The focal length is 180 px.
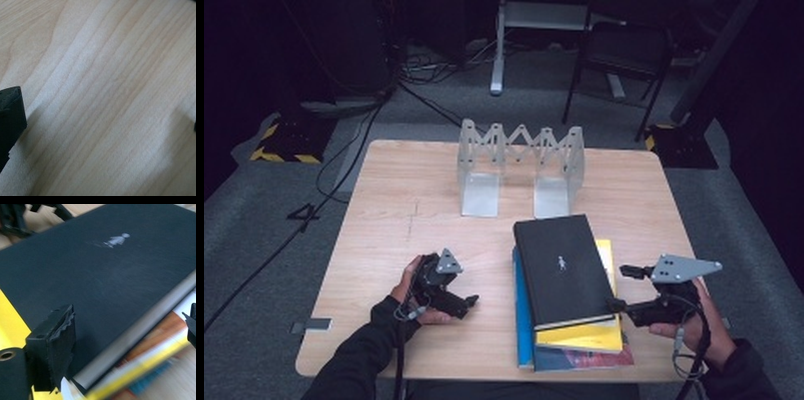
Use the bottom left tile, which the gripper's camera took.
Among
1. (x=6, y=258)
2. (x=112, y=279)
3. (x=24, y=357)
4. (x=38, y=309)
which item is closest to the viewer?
(x=24, y=357)

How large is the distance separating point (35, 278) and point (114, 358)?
89 mm

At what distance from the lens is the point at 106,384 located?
0.126 m

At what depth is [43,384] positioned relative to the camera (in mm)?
70

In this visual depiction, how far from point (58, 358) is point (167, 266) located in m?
0.119

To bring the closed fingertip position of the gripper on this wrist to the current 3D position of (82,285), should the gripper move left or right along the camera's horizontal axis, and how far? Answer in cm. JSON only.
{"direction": "left", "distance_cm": 3.2}

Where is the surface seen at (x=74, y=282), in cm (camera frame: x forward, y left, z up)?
(13.9, 1.7, 1.5)

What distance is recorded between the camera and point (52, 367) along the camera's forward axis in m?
0.069

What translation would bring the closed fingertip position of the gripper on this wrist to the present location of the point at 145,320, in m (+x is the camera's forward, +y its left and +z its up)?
(0.020, -0.015, -0.005)

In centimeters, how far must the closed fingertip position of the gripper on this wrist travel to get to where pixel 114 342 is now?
2.0

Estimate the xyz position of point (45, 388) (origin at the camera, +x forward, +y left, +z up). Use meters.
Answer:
(0.070, 0.020, -0.033)

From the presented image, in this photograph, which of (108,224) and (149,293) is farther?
(108,224)

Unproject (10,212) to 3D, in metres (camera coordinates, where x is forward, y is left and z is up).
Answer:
(0.305, 0.143, 0.147)

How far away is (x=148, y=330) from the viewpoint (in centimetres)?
14.5

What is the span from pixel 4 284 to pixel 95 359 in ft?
0.325

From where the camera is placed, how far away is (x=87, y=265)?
0.159m

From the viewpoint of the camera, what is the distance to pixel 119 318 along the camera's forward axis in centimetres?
12.2

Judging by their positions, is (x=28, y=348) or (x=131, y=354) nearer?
(x=28, y=348)

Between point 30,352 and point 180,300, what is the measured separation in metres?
0.137

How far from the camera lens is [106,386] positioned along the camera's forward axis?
12.5 centimetres

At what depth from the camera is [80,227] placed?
197mm

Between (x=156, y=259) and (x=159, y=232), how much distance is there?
0.146 ft

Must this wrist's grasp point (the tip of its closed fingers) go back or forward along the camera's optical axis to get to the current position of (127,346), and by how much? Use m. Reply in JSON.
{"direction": "forward", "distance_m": 0.024}

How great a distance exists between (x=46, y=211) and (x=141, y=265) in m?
0.355

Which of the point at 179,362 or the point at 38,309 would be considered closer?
the point at 38,309

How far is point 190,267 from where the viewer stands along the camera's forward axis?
0.474ft

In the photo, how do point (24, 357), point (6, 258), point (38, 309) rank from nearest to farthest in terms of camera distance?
point (24, 357)
point (38, 309)
point (6, 258)
